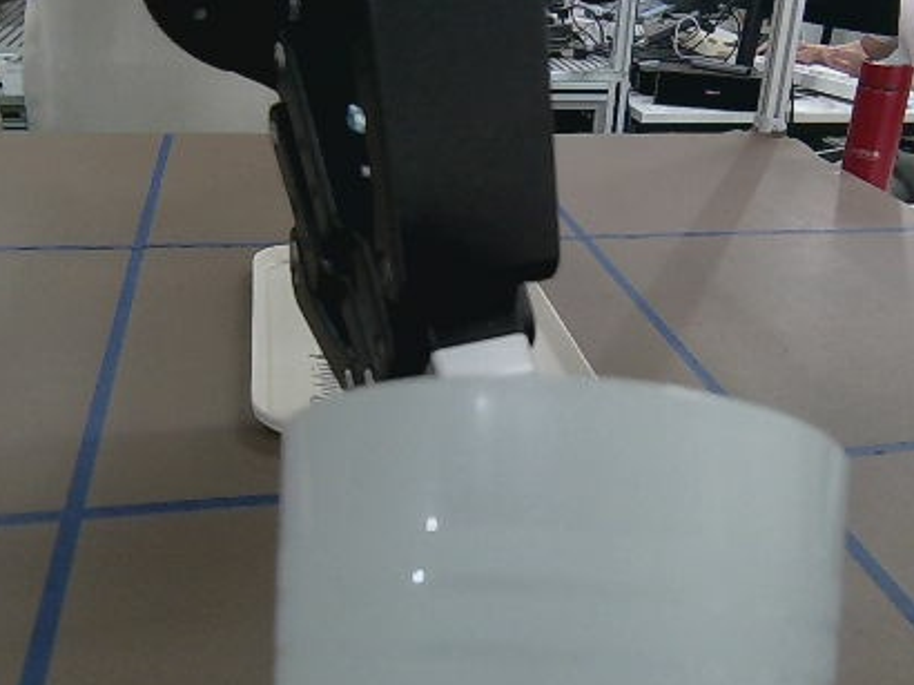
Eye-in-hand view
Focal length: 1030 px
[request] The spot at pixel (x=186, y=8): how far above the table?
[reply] About 28.7 cm
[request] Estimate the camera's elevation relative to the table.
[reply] About 31.8 cm
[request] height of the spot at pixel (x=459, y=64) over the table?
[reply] About 28.7 cm
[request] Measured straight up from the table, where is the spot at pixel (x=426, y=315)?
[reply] About 24.3 cm
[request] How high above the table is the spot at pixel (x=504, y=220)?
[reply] About 26.1 cm
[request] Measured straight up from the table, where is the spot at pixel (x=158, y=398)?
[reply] About 0.0 cm
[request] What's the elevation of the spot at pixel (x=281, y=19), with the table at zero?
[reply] About 28.6 cm
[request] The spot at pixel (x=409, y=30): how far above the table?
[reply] About 29.2 cm
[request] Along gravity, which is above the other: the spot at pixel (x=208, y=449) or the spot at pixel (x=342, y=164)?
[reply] The spot at pixel (x=342, y=164)
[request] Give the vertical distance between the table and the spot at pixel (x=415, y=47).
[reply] About 29.0 cm
